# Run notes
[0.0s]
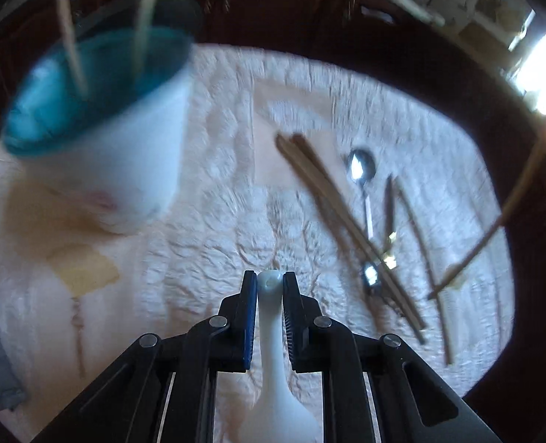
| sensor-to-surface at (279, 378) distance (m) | 0.108 |
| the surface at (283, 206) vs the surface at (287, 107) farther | surface at (287, 107) |
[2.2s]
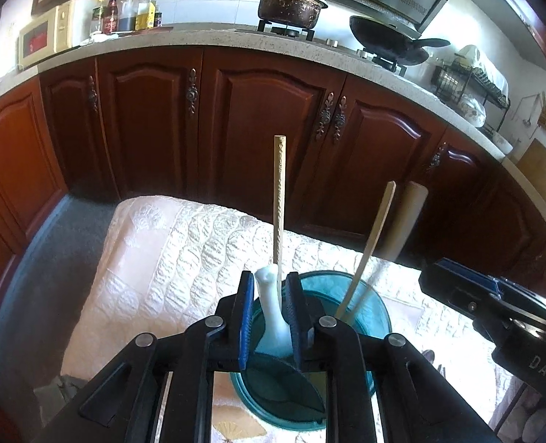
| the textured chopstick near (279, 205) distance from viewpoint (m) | 0.125 |
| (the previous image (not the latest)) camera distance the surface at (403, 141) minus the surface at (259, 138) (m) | 0.057 |
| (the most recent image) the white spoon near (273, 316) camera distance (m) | 0.149 |
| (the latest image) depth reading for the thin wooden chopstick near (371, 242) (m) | 0.151 |
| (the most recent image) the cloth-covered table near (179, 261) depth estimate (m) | 0.261 |
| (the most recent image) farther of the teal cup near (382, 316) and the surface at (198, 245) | surface at (198, 245) |
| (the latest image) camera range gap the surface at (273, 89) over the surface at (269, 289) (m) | 0.429 |
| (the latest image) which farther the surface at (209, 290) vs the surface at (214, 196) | surface at (214, 196) |
